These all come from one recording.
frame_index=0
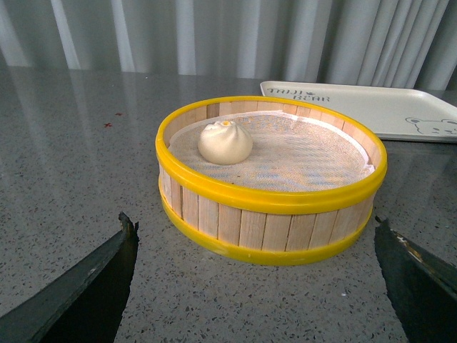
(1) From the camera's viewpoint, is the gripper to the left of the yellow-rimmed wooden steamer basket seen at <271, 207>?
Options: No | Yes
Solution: Yes
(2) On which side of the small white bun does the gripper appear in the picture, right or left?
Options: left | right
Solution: right
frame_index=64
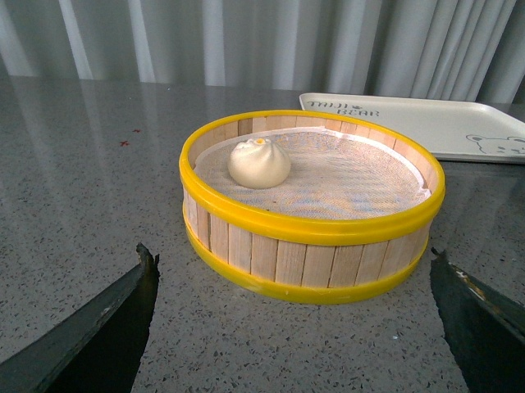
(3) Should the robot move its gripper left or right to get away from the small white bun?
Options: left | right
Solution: right
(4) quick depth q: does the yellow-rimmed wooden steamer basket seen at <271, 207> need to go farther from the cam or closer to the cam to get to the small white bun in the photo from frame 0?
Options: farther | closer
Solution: farther
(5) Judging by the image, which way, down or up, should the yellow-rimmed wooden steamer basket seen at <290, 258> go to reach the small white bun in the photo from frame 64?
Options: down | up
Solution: up
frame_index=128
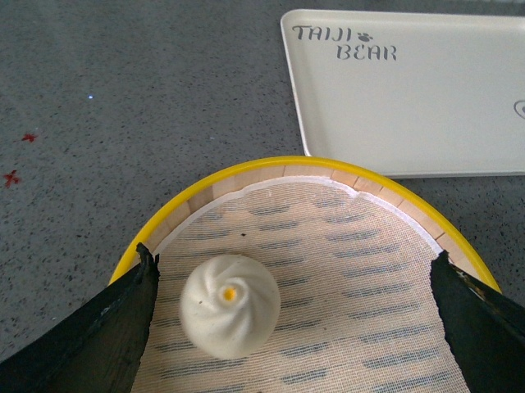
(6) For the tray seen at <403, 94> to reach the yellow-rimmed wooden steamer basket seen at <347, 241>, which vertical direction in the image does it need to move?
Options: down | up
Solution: down
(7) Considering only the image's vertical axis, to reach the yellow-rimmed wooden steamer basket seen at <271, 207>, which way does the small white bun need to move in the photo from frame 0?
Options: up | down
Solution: down
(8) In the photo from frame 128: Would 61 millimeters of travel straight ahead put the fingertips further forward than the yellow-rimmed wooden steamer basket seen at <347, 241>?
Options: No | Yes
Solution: No
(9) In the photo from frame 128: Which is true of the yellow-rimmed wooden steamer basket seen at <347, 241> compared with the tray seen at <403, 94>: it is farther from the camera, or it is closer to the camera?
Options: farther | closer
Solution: closer
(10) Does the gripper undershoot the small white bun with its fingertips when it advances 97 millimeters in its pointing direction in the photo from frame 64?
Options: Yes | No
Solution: Yes
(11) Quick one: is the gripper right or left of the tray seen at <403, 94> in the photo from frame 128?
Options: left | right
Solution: left
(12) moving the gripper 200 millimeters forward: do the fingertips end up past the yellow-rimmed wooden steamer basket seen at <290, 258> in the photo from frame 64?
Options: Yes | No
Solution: Yes
